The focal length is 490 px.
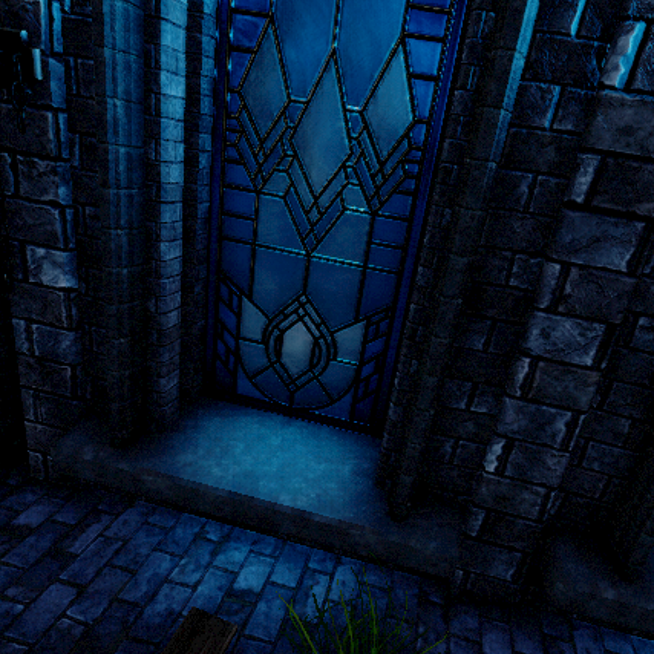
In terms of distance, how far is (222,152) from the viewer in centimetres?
302

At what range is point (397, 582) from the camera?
3024 millimetres

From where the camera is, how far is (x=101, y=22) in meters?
2.29

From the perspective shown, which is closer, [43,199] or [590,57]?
[590,57]

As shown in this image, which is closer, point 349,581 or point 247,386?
point 349,581

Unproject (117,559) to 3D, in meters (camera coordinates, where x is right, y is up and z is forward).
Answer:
(-1.27, -1.42, 2.98)

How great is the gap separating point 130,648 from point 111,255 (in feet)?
6.60

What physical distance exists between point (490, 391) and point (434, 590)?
1.41 meters

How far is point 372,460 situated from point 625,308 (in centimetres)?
171

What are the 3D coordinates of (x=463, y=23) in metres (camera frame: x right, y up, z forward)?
(0.69, 1.50, 2.52)

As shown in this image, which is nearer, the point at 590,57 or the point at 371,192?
the point at 590,57

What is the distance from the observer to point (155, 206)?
272 cm

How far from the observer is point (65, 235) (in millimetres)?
2925

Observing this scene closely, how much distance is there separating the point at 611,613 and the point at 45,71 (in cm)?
403

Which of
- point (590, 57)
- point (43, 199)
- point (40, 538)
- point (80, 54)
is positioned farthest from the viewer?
point (40, 538)

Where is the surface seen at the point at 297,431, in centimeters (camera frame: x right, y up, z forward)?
(-19, -72, 331)

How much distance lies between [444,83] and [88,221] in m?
2.10

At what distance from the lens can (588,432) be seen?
8.30 ft

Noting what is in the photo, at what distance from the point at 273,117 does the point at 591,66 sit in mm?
1631

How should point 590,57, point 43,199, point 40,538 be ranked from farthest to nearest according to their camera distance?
point 40,538
point 43,199
point 590,57

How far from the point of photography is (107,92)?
238 cm

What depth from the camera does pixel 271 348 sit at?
3320 mm

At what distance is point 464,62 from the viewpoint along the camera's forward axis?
2.17 metres
